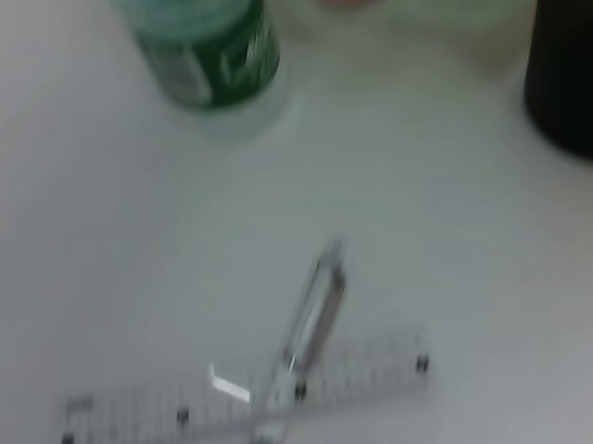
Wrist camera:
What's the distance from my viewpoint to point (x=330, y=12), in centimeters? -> roughly 44.4 cm
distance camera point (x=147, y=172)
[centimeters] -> roughly 41.6 cm
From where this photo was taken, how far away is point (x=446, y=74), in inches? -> roughly 16.4 in
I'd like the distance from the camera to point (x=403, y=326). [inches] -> roughly 14.2 in
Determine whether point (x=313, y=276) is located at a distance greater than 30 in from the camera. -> no
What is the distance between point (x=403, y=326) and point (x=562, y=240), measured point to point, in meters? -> roughly 0.079 m
